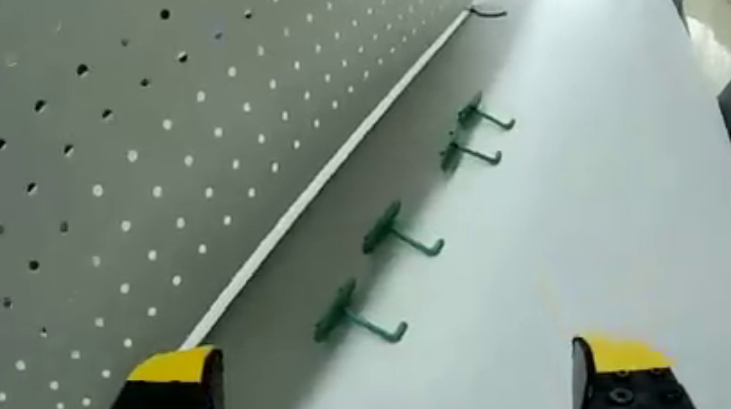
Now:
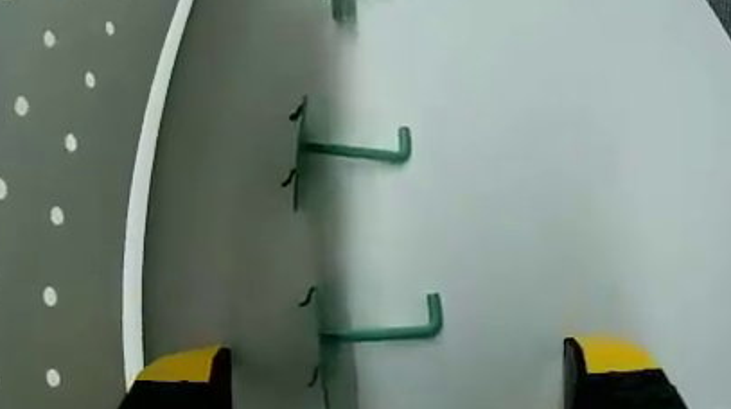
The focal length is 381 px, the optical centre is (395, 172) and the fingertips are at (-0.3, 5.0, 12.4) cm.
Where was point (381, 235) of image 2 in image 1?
[399, 291]
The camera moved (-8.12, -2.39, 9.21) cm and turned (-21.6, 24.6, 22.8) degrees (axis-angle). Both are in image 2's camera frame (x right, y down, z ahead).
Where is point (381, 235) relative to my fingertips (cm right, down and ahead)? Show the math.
In image 1: (399, 291)
Lens distortion: small
Corrected for the turn = (399, 291) rotated by (21.6, -24.6, -22.8) degrees = (252, 171)
Disparity in x = 252 − 381 = -129 px
Pixels from centre = 252 − 395 = -143 px
Depth = (focal length × move right − pixels from centre × move ahead) ÷ disparity = (381 × (-8.12) − (-143) × 9.21) ÷ (-129) = (-3093.72 − (-1317.03)) ÷ (-129) = -1776.69 ÷ (-129) = 13.8 cm
Right of the camera = (x − centre x) × depth ÷ focal length = (381 − 395) × 13.8 ÷ 381 = -0.5 cm
Down from the camera = (y − centre y) × depth ÷ focal length = (235 − 172) × 13.8 ÷ 381 = 2.3 cm
Offset = (right, down, depth) − fingertips = (-0.5, 2.3, 13.8) − (-0.3, 5.0, 12.4) = (-0.2, -2.7, 1.4) cm
Between the fingers? no
